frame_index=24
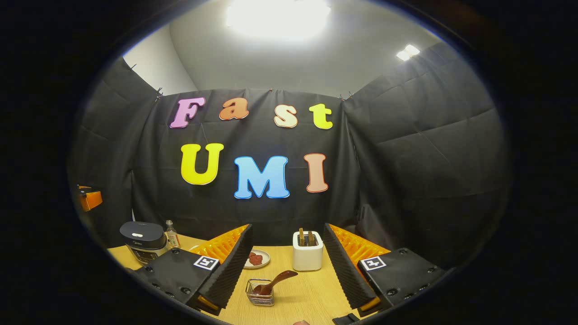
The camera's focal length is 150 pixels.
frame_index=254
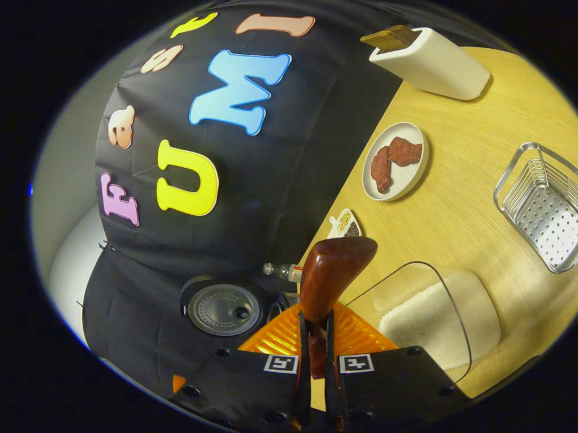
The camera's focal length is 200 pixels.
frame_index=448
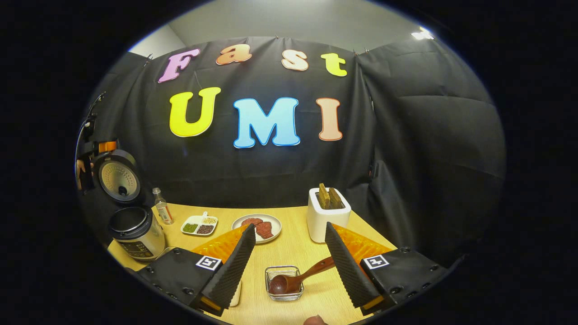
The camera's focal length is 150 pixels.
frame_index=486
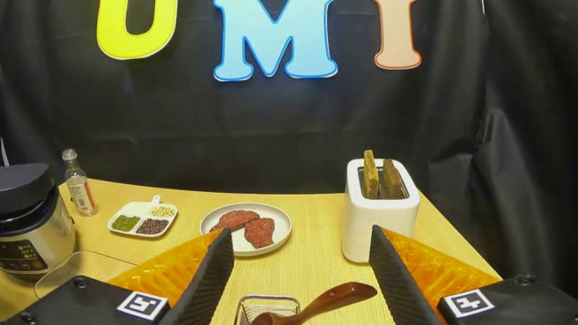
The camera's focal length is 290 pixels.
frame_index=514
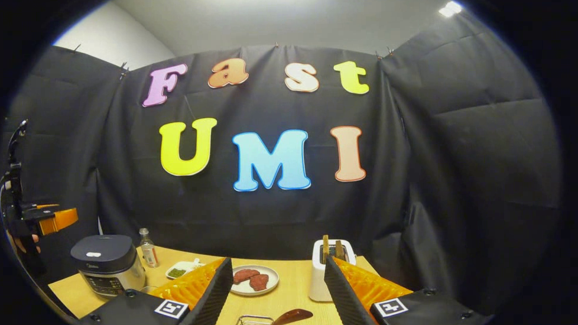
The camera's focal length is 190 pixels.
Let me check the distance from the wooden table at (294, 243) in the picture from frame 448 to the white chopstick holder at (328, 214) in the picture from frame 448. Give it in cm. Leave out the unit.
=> 18.2
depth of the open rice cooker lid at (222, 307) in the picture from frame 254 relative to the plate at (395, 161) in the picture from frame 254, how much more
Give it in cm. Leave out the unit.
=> 6.3
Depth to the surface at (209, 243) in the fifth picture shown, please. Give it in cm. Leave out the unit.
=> 81.9
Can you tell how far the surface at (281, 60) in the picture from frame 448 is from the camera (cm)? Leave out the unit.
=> 70.1
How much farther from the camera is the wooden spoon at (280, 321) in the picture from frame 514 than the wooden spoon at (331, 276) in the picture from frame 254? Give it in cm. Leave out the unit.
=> 10.3
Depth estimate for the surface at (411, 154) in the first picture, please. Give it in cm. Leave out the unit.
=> 59.3
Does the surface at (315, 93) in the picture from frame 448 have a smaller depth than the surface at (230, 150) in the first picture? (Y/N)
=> Y
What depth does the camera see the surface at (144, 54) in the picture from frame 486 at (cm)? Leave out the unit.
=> 72.0
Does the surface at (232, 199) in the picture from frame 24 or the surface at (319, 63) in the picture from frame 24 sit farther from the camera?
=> surface at (319, 63) in the picture from frame 24
